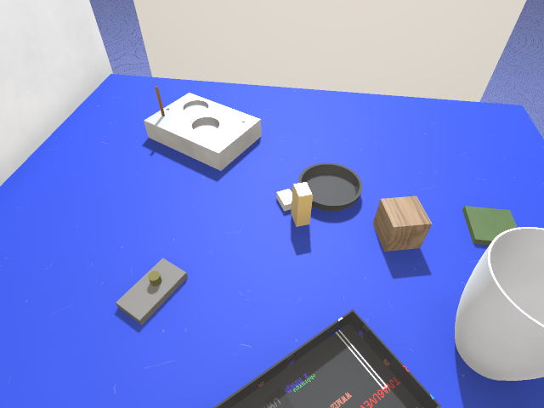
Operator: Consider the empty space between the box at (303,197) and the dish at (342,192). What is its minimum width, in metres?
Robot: 0.008
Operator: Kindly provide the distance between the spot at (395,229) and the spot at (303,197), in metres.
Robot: 0.101
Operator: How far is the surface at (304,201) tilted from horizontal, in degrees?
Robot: 89
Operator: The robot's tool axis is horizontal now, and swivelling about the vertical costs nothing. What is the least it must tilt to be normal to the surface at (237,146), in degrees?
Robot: 0
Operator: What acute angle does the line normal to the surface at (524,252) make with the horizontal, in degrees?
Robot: 2
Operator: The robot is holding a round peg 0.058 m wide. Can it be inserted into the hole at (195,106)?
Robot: nope
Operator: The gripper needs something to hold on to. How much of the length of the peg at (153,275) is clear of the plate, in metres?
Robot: 0.010
